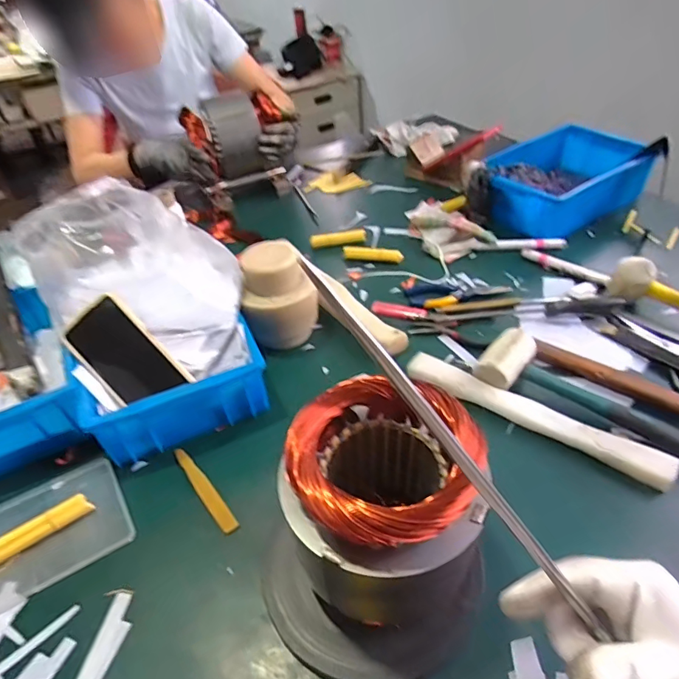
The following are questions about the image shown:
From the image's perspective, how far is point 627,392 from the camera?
0.55 metres

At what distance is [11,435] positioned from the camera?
494 mm

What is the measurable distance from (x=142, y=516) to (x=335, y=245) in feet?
1.84

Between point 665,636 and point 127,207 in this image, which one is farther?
point 127,207

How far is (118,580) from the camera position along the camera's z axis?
1.377 feet

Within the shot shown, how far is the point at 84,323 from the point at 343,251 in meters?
0.45

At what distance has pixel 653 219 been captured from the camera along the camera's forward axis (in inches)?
34.99

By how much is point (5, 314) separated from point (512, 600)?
66.7cm

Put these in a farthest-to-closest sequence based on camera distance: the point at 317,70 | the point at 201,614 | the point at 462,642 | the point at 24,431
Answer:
the point at 317,70 > the point at 24,431 > the point at 201,614 > the point at 462,642

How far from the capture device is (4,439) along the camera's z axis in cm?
49.2

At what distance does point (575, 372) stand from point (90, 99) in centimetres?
117.2

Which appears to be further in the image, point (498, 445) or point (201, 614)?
point (498, 445)

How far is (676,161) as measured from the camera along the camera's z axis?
5.420ft

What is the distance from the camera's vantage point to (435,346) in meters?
0.64

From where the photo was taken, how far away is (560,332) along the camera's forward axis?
2.138 feet

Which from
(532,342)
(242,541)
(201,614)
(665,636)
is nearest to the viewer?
(665,636)

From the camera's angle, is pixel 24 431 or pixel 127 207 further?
pixel 127 207

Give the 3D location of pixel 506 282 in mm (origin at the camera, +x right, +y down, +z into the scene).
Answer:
(269, -88, 758)

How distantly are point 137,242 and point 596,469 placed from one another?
0.58 meters

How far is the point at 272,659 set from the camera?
35.8 cm

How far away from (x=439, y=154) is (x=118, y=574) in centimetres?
98.1

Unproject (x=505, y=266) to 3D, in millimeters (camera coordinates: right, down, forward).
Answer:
(273, -116, 779)

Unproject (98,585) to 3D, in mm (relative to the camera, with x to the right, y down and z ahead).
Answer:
(-228, 234, 418)
